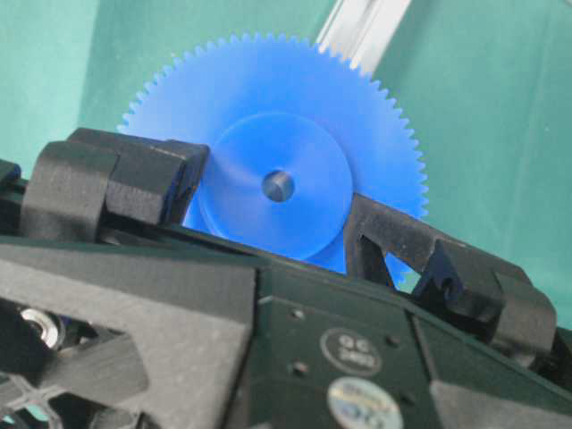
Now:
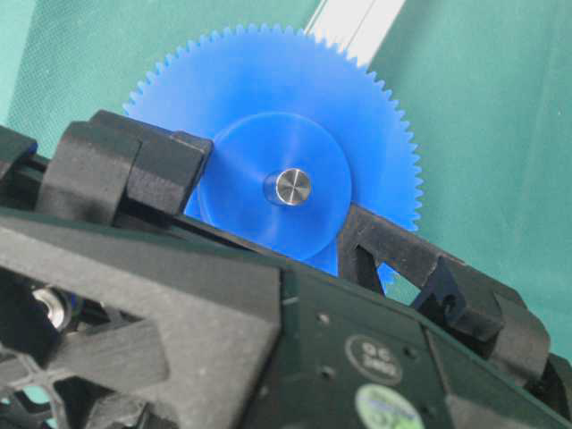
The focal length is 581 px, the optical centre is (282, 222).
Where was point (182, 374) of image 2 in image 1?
moved
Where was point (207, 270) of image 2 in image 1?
moved
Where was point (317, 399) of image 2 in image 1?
on the gripper
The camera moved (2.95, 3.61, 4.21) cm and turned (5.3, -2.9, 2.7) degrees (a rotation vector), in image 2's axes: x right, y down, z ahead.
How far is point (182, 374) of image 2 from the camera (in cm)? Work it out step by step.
In image 1: it moved, so can't triangulate
Estimated depth ≈ 8.9 cm
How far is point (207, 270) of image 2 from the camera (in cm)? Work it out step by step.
In image 1: it moved, so can't triangulate
Estimated depth ≈ 9.8 cm
